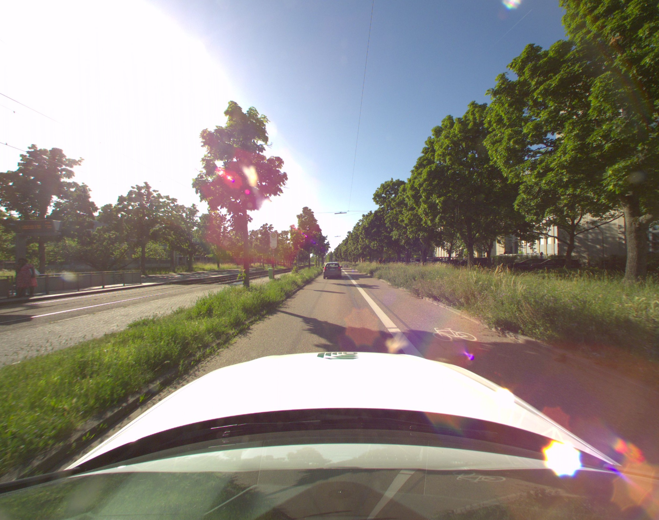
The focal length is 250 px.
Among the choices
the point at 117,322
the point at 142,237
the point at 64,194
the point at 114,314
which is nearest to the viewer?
the point at 117,322

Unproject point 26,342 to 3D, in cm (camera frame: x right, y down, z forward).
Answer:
(-554, 149, 444)

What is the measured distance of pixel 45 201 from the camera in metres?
22.6

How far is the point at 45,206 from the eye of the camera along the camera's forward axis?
2266cm

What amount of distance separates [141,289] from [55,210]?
70.2ft

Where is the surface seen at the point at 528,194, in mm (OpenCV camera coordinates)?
(9896, -3208, 12543)

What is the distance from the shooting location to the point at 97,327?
5411 mm

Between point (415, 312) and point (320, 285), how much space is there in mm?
9702

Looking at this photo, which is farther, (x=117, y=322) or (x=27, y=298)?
(x=27, y=298)

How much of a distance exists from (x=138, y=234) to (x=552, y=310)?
41400mm

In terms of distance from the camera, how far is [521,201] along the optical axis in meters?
12.5

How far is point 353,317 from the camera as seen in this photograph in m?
6.69

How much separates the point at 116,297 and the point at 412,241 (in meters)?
30.3

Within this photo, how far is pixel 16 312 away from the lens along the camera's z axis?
26.6ft

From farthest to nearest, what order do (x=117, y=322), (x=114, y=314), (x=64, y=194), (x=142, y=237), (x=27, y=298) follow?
(x=142, y=237)
(x=64, y=194)
(x=27, y=298)
(x=114, y=314)
(x=117, y=322)

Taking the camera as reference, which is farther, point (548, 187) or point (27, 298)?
point (27, 298)

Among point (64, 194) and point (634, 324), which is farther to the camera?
point (64, 194)

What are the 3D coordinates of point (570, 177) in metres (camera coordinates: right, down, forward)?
(7.71, -2.60, 8.06)

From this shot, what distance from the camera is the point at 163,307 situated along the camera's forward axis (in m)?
7.91

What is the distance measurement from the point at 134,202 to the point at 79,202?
32.5 ft

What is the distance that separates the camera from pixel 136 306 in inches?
316

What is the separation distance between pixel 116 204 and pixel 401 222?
1534 inches

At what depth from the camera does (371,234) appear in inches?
1830
